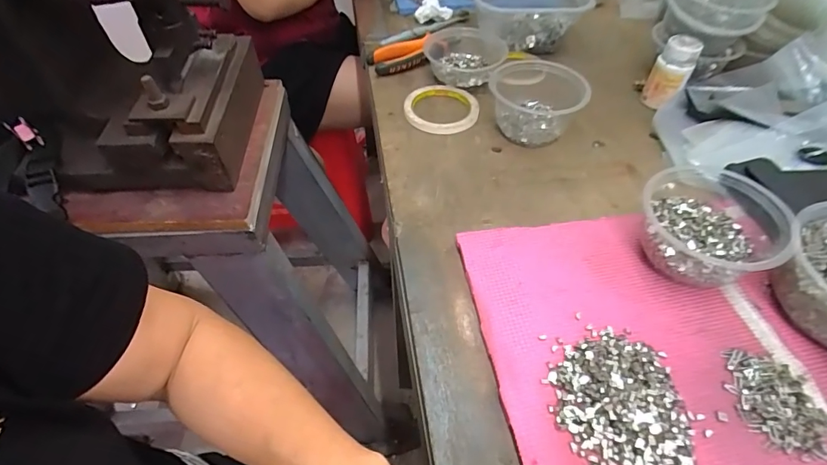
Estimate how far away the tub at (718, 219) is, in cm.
38.9
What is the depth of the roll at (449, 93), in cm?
57.1
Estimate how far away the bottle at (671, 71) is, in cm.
55.7
